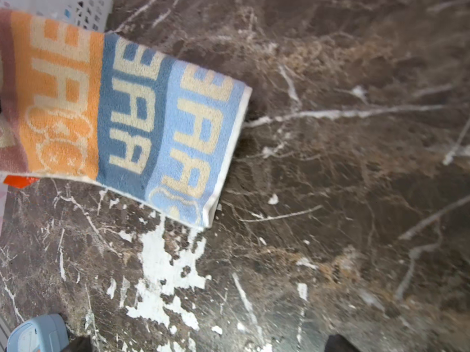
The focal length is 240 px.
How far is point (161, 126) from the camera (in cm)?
21.0
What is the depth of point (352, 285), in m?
0.163
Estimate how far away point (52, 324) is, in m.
0.350
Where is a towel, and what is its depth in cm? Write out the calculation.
Position in the image: (116, 117)
Opposite edges: (55, 177), (91, 32)
Size in the image = sqrt((91 - 55)^2 + (177 - 32)^2) = 149 px
True size: about 12.2 cm
Depth = focal length * true size / size in the image = 240 * 12.2 / 149 = 19.7 cm
